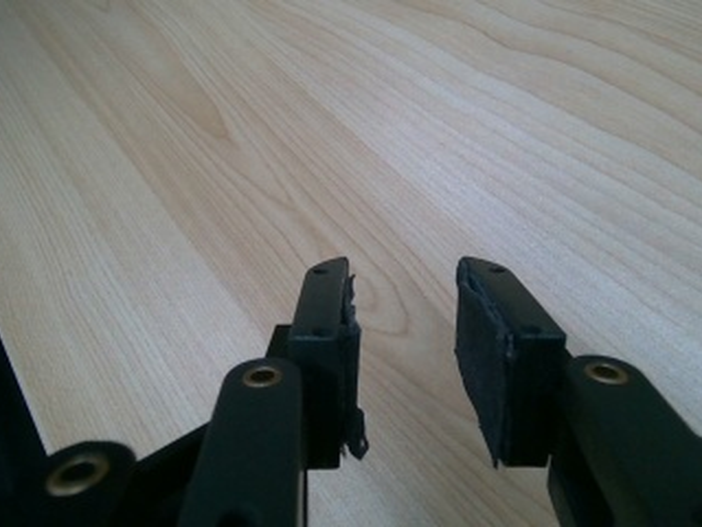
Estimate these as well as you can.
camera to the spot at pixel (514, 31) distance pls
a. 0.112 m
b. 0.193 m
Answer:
b
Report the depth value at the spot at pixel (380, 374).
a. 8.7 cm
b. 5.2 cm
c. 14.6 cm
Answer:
c
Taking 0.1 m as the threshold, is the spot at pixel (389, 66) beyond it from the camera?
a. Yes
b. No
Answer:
a
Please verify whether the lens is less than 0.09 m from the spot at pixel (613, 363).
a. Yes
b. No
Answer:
a
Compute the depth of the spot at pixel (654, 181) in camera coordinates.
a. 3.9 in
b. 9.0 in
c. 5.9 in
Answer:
c
